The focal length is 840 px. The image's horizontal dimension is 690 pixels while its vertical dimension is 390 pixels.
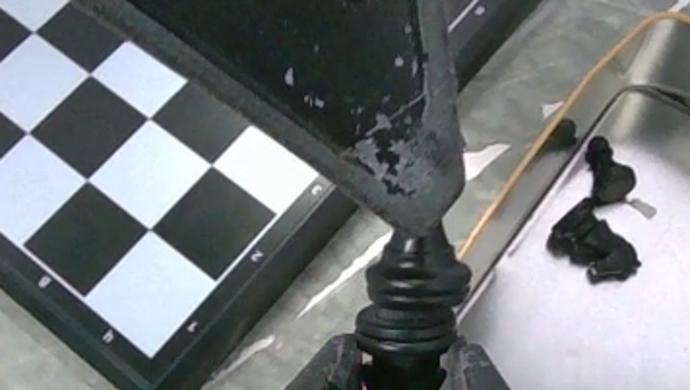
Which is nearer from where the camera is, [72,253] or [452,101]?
[452,101]

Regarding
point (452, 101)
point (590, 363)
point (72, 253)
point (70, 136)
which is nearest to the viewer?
point (452, 101)

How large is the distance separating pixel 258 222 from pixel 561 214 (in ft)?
0.36

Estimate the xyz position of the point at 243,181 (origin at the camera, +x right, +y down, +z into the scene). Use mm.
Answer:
(-35, -4, 307)

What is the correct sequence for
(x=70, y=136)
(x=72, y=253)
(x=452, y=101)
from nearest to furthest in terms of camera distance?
(x=452, y=101)
(x=72, y=253)
(x=70, y=136)

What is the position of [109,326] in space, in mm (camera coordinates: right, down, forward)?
(-78, 45, 289)

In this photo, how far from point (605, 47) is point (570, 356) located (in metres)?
0.13

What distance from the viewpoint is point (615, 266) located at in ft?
0.94

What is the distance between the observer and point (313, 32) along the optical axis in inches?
4.61

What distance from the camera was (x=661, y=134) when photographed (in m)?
0.31

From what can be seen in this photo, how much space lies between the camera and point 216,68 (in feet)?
0.38

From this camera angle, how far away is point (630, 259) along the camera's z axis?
0.29 m

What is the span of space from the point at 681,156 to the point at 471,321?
4.02 inches

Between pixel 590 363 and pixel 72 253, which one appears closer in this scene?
pixel 590 363

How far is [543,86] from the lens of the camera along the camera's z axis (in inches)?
13.00

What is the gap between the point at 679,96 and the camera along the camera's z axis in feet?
1.01

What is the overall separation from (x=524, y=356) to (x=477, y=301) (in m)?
0.03

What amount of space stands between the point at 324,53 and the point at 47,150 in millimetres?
229

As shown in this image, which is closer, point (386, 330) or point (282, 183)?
point (386, 330)

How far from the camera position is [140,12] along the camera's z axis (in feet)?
0.36

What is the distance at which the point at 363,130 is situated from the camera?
0.400ft

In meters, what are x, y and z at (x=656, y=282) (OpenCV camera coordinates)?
(0.110, 0.031, 0.287)

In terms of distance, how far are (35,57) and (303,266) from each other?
0.13 m
